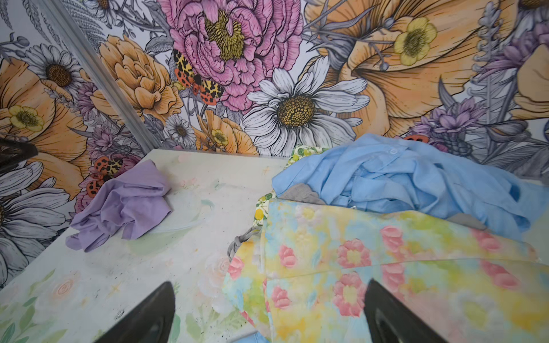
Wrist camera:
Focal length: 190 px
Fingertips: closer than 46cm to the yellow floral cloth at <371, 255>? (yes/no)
yes
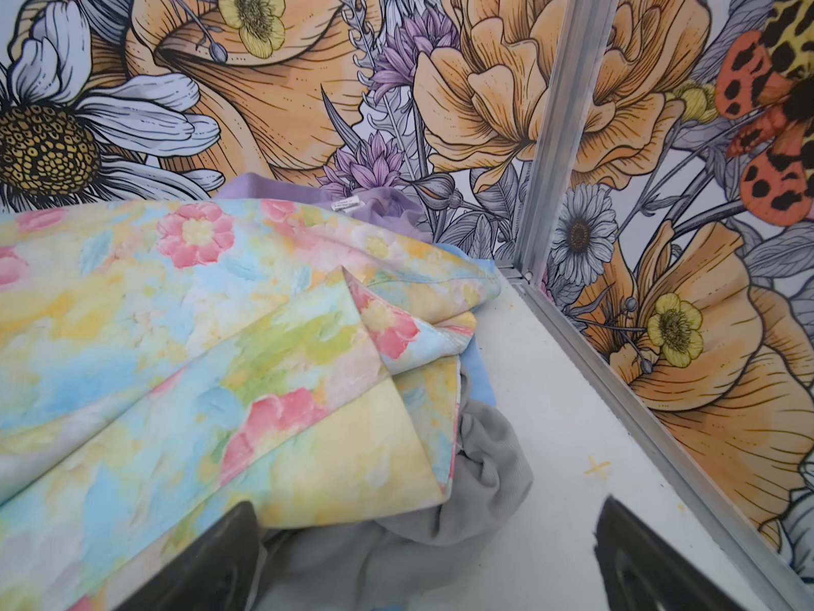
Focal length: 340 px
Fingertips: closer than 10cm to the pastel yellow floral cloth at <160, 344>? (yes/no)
no
